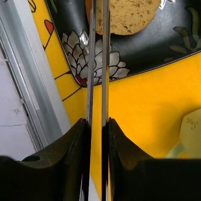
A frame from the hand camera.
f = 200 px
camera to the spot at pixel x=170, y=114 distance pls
276 mm

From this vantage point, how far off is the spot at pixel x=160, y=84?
269 mm

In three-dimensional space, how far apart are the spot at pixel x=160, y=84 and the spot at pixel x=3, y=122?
242 mm

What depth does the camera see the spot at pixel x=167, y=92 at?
270 mm

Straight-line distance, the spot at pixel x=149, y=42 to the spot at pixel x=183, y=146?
140 mm

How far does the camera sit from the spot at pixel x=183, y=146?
239 mm

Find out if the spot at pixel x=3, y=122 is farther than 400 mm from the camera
nope

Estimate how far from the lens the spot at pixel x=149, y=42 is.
253 mm

